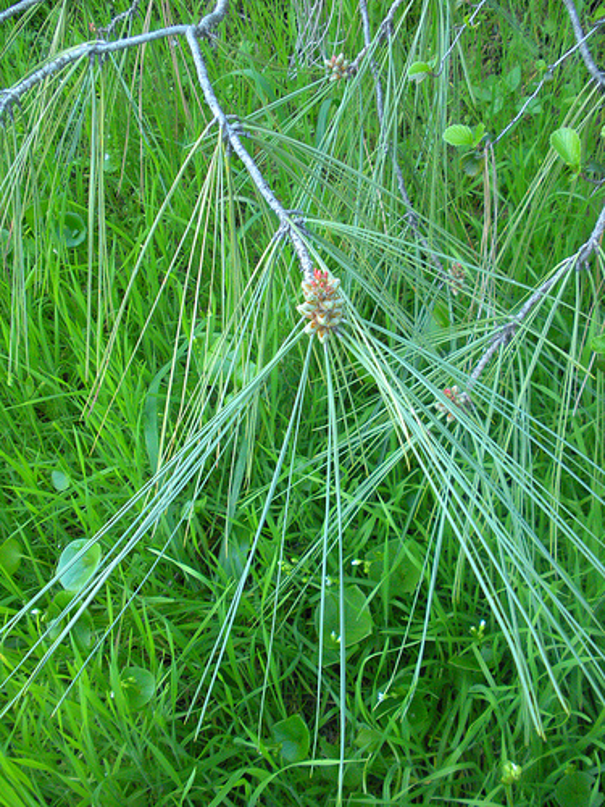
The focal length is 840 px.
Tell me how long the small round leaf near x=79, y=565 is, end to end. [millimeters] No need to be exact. 41 mm
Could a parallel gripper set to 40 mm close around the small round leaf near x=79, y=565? yes
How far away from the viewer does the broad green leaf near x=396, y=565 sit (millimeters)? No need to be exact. 620 mm
